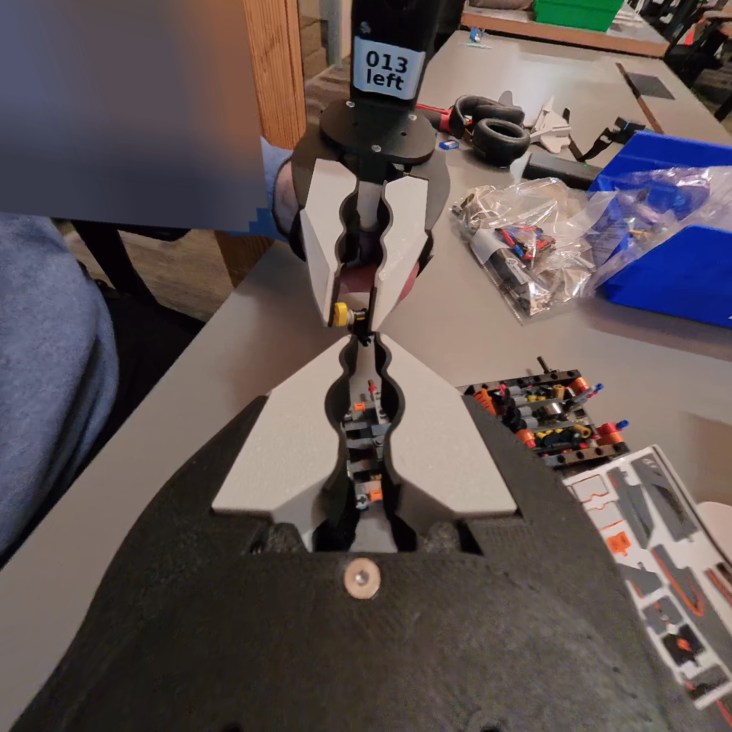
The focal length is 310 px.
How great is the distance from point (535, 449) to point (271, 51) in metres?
0.63

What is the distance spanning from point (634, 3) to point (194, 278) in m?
2.33

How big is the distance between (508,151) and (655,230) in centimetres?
30.5

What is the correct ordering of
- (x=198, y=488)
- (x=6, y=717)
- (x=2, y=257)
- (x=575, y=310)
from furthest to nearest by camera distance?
1. (x=575, y=310)
2. (x=2, y=257)
3. (x=6, y=717)
4. (x=198, y=488)

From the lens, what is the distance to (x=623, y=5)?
141.9cm

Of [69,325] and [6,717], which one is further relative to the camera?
[69,325]

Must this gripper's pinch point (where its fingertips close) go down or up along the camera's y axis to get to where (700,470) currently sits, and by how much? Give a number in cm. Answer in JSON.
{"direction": "down", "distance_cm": 10.0}

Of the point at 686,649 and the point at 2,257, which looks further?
the point at 2,257

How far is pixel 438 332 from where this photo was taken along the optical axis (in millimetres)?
313

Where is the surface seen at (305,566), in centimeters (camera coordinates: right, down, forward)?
(-1.0, 3.3, 5.1)

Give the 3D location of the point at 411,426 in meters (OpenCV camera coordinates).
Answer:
(0.012, 0.016, 0.084)

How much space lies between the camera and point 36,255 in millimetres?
251

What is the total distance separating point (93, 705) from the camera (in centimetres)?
3.7

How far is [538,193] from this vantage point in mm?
432

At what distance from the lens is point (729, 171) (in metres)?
0.37

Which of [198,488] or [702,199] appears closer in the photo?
[198,488]

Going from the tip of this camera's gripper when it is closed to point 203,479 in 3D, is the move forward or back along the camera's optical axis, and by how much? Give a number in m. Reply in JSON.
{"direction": "back", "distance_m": 0.083}

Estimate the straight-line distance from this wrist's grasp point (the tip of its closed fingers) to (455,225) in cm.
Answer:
34.7

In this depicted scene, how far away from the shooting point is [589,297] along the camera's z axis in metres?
0.36

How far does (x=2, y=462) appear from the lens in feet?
0.68

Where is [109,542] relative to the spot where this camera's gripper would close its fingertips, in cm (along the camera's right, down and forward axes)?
(-16.4, 12.8, 4.4)

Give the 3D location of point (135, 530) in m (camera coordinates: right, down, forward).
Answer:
(-0.045, 0.032, 0.060)

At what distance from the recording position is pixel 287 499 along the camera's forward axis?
0.07 m

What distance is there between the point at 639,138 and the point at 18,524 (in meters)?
0.71

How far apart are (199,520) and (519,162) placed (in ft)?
2.31

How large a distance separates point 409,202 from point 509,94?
0.67m

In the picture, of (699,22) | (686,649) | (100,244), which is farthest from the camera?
(699,22)
